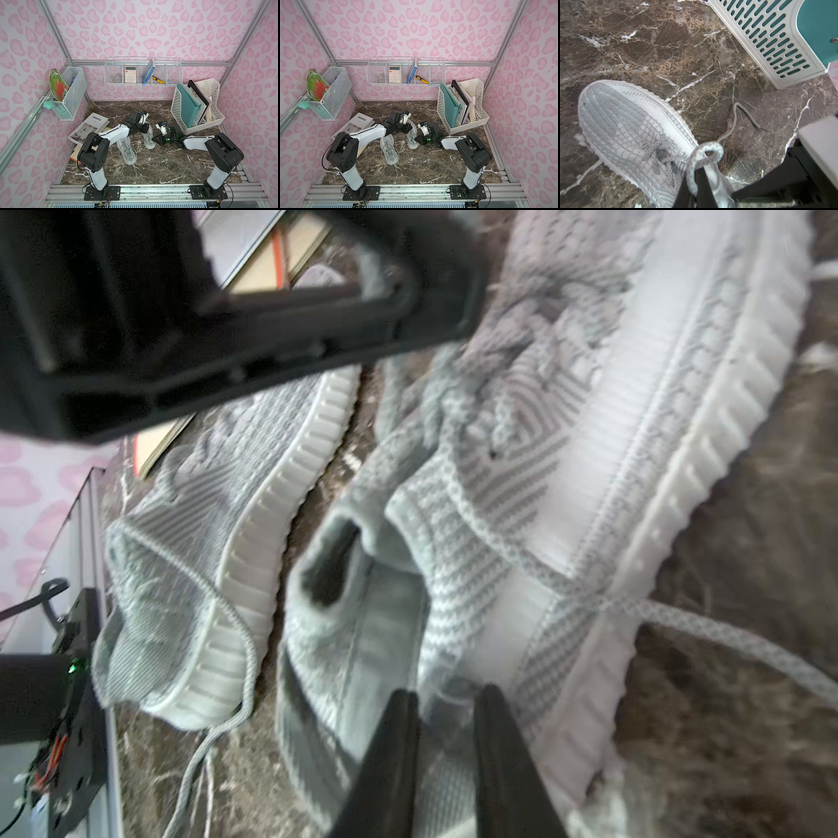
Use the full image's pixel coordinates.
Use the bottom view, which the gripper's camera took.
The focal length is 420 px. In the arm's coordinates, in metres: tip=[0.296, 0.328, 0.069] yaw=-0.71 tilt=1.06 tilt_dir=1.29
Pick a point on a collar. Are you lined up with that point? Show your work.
Collar: at (447, 562)
Where the gripper would land if lowered vertically: (440, 713)
Error right in the image ≈ 0.010 m
Error up in the image ≈ 0.028 m
Image right, in the arm's axes = (cos(yaw), sin(yaw)) = (cos(-0.71), sin(-0.71)) = (0.758, -0.652)
Image up, in the arm's axes = (-sin(yaw), cos(yaw)) = (0.652, 0.758)
Move = error right × image right + error up × image up = 0.010 × (0.758, -0.652) + 0.028 × (0.652, 0.758) = (0.026, 0.015) m
Goal = tip + move = (0.296, 0.328) + (0.026, 0.015) = (0.322, 0.343) m
Distance to move = √(0.026² + 0.015²) = 0.030 m
Lined up (within 0.02 m)? 0.030 ≥ 0.02, so no
